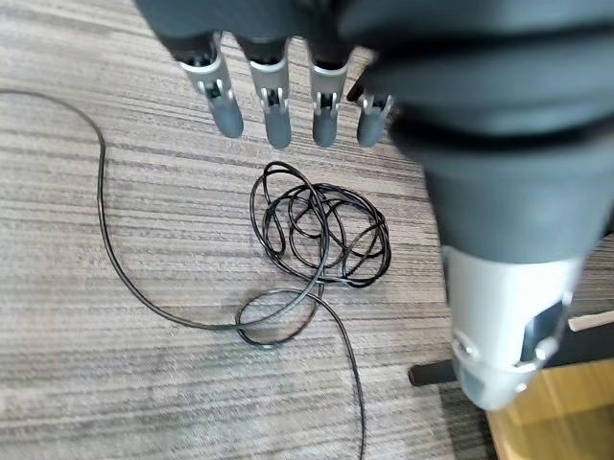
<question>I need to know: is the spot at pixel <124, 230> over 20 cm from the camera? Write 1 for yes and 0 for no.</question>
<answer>1</answer>
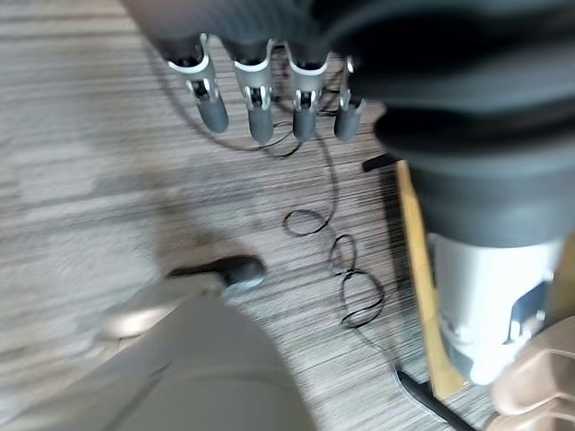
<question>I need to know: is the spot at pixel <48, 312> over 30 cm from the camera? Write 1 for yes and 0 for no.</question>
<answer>1</answer>
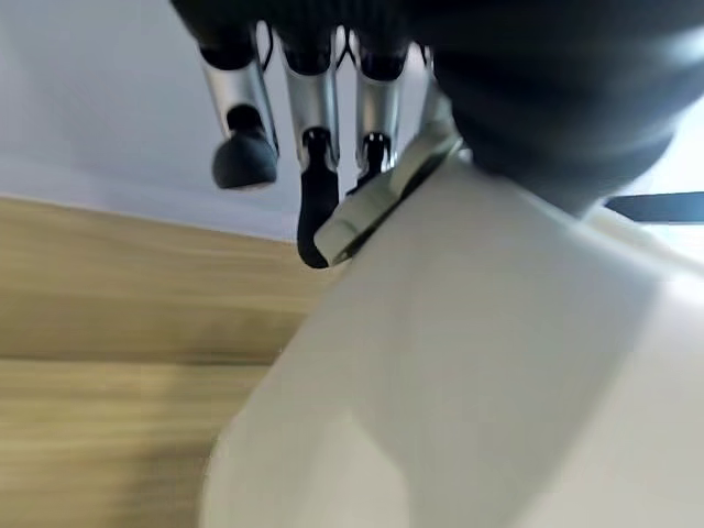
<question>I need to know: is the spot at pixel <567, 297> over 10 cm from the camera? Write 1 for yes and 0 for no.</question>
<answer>0</answer>
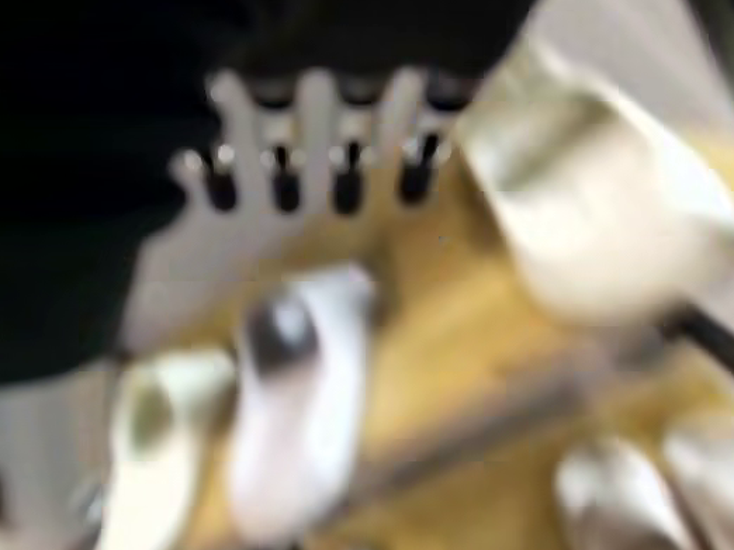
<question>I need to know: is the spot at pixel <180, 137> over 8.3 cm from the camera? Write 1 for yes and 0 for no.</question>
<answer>0</answer>
